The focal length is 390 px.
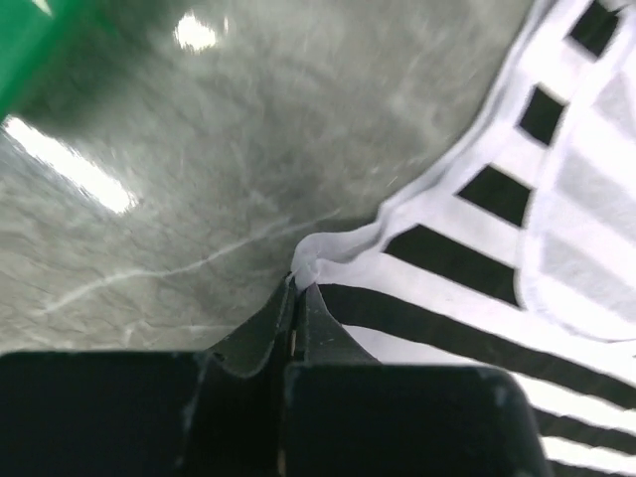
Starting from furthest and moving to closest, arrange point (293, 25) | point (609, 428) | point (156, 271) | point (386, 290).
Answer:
point (609, 428)
point (386, 290)
point (156, 271)
point (293, 25)

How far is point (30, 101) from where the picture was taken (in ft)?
0.428

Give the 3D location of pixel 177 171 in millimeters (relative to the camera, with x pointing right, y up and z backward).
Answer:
(-54, 27, -150)

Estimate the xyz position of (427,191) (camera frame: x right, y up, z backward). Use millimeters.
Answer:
(50, 22, -175)

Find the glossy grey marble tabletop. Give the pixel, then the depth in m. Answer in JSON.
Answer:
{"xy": [199, 119], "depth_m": 0.145}

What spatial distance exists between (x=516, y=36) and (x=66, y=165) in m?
0.185

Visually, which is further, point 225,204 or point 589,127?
point 589,127

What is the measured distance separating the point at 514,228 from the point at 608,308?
9.7cm

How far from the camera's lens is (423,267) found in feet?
0.625

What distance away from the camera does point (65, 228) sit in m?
0.148

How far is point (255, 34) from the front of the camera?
0.139 metres

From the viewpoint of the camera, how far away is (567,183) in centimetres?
18.9

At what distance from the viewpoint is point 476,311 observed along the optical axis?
0.207 metres

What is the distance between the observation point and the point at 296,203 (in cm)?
16.6

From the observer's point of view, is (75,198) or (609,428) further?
(609,428)

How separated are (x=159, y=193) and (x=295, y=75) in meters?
0.069

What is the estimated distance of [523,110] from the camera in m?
0.170

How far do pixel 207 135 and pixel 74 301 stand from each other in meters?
0.088
